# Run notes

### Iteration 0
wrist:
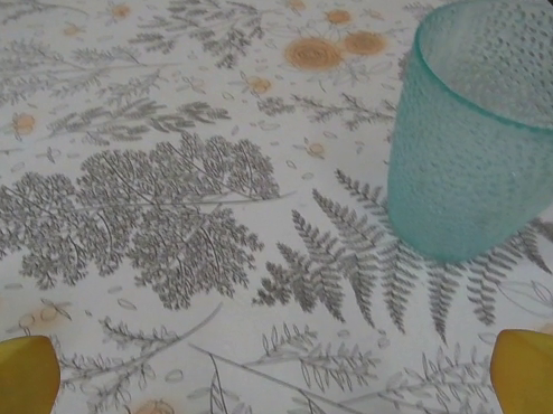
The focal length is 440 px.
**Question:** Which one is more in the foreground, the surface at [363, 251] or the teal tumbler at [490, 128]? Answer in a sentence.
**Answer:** Of the surface at [363, 251] and the teal tumbler at [490, 128], the camera is closer to the teal tumbler at [490, 128].

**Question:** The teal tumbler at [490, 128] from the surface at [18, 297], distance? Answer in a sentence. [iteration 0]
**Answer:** The surface at [18, 297] lies at a distance from the teal tumbler at [490, 128] of about 20.0cm.


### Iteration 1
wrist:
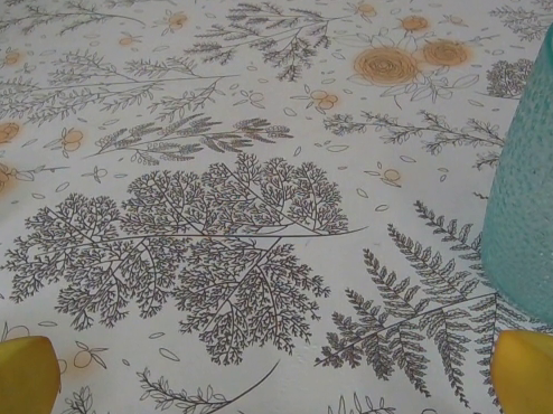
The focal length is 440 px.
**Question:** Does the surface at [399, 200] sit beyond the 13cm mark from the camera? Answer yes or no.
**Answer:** Yes.

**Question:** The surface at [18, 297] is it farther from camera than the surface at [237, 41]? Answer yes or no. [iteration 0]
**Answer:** No.

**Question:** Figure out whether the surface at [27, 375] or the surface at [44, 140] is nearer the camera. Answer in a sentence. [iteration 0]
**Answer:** Between the surface at [44, 140] and the surface at [27, 375], the one that comes first in depth is the surface at [27, 375].

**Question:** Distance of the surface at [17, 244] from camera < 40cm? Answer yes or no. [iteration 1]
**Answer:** Yes.

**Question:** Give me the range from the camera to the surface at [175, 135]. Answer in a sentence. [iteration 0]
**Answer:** The surface at [175, 135] has a depth from the camera of 25.5cm.

